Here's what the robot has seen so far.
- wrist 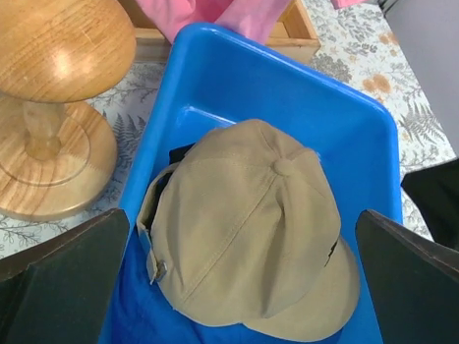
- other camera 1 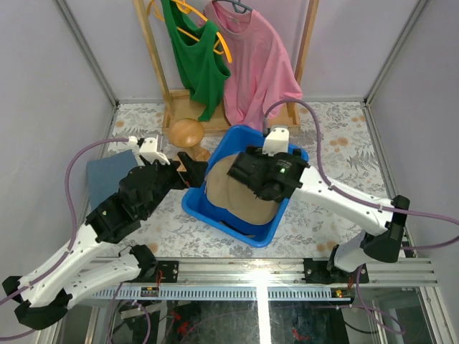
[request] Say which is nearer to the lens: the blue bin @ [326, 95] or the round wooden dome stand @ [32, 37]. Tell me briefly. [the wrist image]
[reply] That would be the round wooden dome stand.
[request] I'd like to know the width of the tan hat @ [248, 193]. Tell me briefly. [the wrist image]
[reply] Roughly 17.2 cm.
